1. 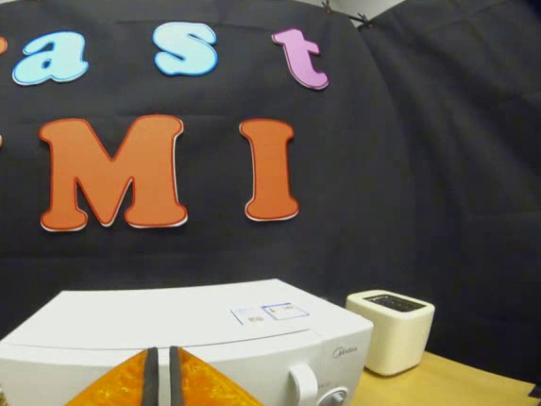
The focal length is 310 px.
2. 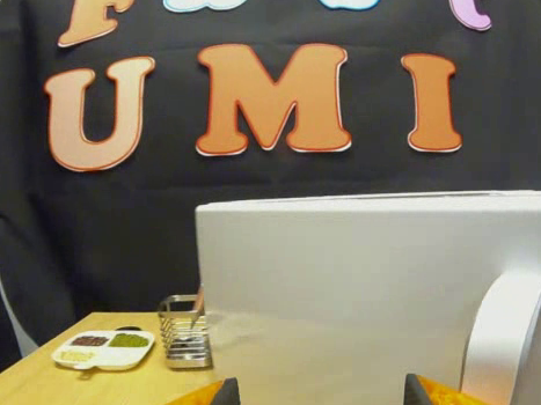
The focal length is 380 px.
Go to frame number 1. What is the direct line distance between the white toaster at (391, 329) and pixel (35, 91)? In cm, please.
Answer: approx 106.5 centimeters
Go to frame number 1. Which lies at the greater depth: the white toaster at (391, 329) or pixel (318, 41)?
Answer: Looks like pixel (318, 41).
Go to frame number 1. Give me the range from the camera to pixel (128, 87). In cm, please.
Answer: That's 69.3 centimeters.
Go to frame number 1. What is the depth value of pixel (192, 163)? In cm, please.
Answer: Pixel (192, 163) sits about 72.8 centimeters away.
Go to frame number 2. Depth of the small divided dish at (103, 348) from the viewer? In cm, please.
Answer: Close to 52.4 centimeters.
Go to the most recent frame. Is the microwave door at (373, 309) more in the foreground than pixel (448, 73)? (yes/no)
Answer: yes
